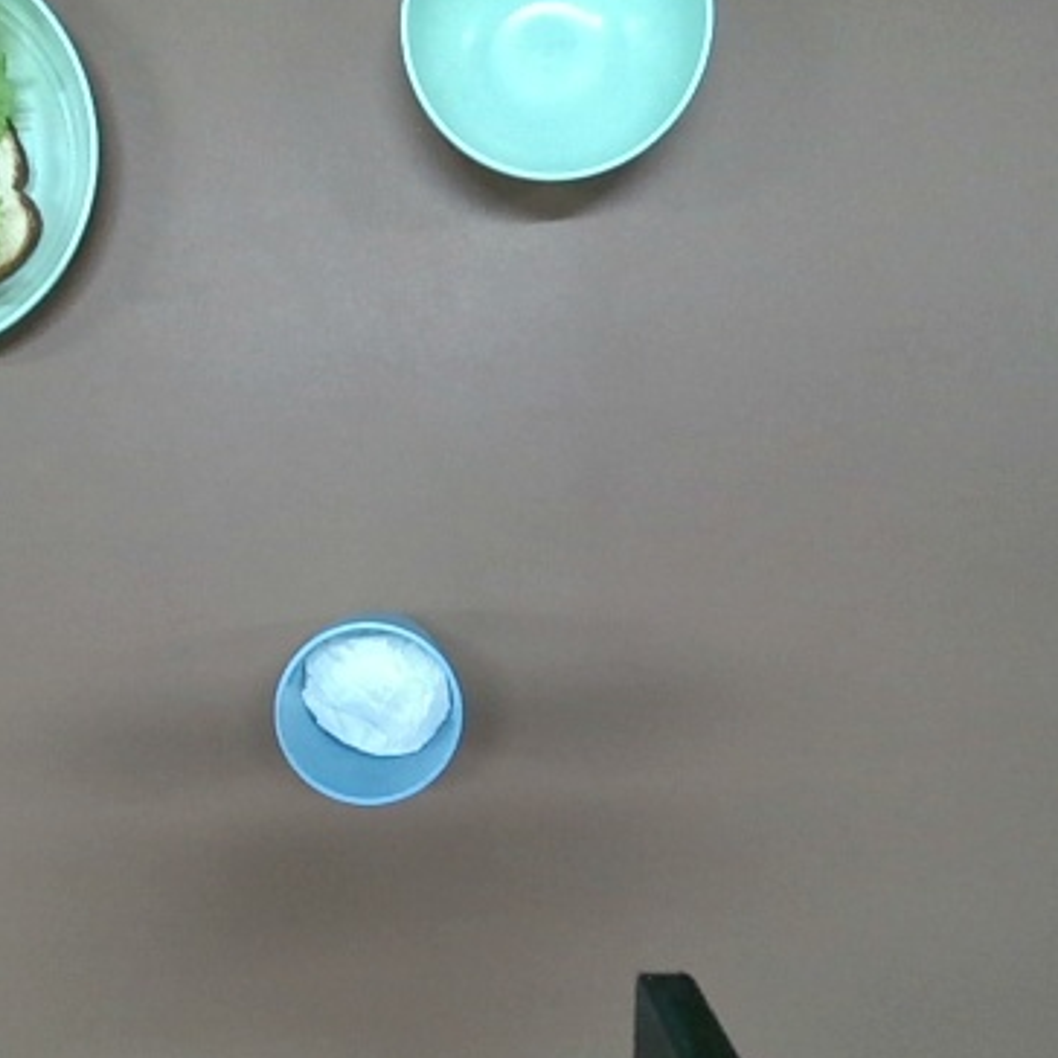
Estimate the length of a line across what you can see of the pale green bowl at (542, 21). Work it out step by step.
Physical size ≈ 13.6 cm
Edge pixels: (402, 21), (713, 21)
Size in the image = 713 - 402 = 311 px
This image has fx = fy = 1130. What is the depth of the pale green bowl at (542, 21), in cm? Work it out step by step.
Depth = focal length · physical size / size in the image = 1130 · 13.6 / 311 = 49.4 cm
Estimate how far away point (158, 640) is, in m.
0.576
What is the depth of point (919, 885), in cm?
58.1
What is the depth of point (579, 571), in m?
0.566
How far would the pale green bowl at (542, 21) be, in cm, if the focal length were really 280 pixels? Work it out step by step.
Depth = focal length · physical size / size in the image = 280 · 13.6 / 311 = 12.2 cm
